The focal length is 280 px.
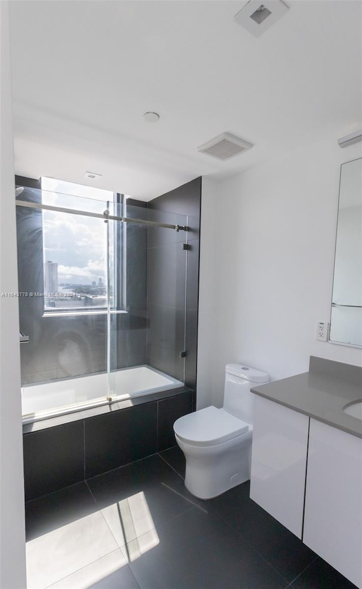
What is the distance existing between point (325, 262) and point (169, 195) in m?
1.76

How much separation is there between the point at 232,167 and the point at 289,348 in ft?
4.91

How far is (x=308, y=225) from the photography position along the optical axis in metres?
1.88

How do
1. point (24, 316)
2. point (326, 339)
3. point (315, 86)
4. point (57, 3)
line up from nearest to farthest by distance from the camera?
point (57, 3) < point (315, 86) < point (326, 339) < point (24, 316)

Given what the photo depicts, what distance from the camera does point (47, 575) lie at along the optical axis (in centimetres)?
136

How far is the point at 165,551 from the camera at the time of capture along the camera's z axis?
149cm

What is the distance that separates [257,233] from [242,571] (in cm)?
208

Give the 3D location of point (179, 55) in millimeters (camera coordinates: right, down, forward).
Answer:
(-8, -1014, 1184)

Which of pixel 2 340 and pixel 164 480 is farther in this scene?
pixel 164 480

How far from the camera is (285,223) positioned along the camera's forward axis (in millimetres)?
2027

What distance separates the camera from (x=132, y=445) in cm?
221

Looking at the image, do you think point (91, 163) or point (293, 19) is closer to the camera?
point (293, 19)

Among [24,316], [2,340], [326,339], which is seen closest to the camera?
[2,340]

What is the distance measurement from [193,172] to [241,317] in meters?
1.32

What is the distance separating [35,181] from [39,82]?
4.67ft

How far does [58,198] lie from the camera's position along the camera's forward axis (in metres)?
2.13

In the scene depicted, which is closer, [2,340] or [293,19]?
[2,340]

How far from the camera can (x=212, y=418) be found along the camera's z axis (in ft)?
6.82

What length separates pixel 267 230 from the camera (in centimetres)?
217

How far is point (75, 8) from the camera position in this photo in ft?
3.25

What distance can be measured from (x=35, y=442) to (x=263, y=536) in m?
1.49

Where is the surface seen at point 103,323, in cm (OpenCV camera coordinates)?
(-69, 25, 248)

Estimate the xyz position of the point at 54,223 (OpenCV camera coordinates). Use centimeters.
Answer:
(-99, -56, 220)
